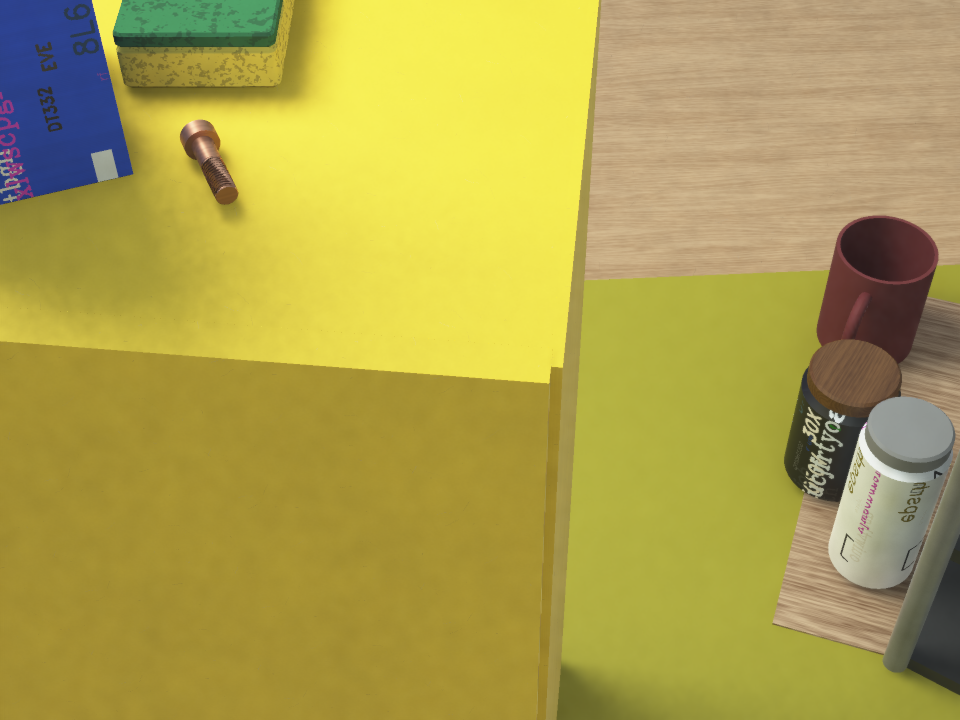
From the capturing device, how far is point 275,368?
0.439 metres

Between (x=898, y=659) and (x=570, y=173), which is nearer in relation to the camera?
(x=570, y=173)

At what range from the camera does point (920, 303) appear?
45.66 inches

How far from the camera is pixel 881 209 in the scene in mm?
2372

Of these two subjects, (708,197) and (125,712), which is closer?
(125,712)

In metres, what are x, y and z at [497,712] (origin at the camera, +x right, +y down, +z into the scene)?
(0.007, 0.139, 0.578)

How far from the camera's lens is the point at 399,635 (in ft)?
1.782

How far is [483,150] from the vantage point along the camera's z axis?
503mm

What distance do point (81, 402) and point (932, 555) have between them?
2.024 feet

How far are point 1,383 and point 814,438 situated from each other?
72.6 centimetres

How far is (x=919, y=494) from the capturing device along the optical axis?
971mm

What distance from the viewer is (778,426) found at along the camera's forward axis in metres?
1.165

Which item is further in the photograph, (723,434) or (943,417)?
(723,434)

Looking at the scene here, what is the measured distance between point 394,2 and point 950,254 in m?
1.899

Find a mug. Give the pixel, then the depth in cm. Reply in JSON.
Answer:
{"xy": [873, 299], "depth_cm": 114.5}

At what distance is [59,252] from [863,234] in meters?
0.851

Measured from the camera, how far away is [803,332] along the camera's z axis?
1.234 meters

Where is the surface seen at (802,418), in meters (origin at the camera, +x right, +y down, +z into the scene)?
(0.235, 0.043, 1.071)
